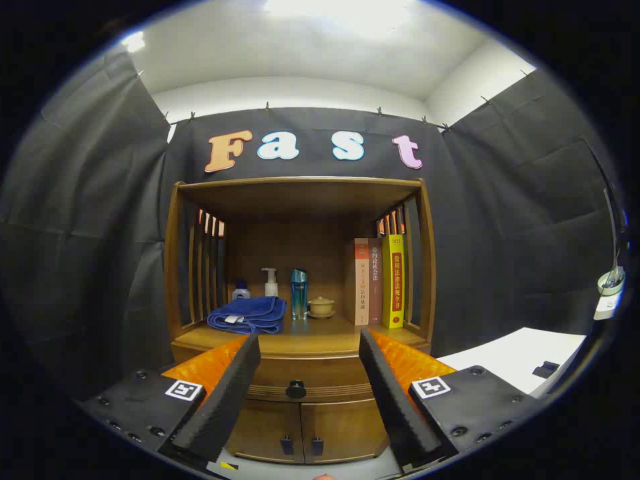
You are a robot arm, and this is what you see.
With the surface at 371,183 set to zero depth, the surface at 160,161 sits at 61 centimeters.
Measured in 3D, the distance from the surface at 225,201 to the surface at 205,107 is 159 centimeters.
Depth-wise, of the surface at 463,164 and the surface at 246,329, the nearer is the surface at 246,329.
The surface at 225,201 sits 54 centimeters from the camera.
